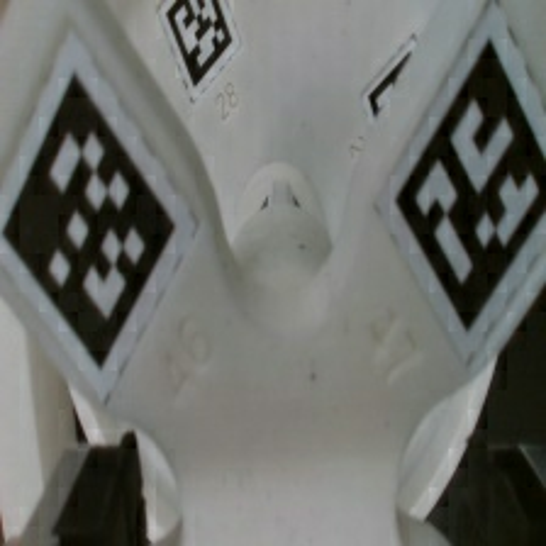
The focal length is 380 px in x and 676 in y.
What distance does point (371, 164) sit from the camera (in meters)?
0.06

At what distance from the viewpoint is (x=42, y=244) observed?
0.06 meters

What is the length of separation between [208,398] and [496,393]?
7.02 inches

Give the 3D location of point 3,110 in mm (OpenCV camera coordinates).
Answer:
(-43, -14, 60)

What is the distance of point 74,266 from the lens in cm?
6.4

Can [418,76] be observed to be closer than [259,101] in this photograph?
Yes

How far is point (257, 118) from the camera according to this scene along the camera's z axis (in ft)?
0.56

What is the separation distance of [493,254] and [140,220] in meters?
0.06

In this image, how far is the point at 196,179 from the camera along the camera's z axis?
2.53 inches

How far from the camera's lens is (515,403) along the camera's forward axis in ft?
0.65

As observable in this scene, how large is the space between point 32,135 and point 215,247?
30mm

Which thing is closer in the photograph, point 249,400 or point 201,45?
point 249,400

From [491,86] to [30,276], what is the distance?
77 millimetres

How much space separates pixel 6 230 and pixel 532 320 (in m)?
0.21

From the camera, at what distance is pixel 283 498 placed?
7.1 centimetres

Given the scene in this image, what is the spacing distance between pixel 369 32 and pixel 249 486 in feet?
0.42

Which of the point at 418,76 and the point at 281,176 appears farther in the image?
the point at 281,176

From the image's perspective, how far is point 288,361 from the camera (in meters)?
0.07

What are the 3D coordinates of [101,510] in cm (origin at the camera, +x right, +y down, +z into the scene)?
(-2.9, 2.3, 6.5)

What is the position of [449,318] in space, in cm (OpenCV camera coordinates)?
(3.0, 0.5, 6.7)

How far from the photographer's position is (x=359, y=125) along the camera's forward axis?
0.17 m
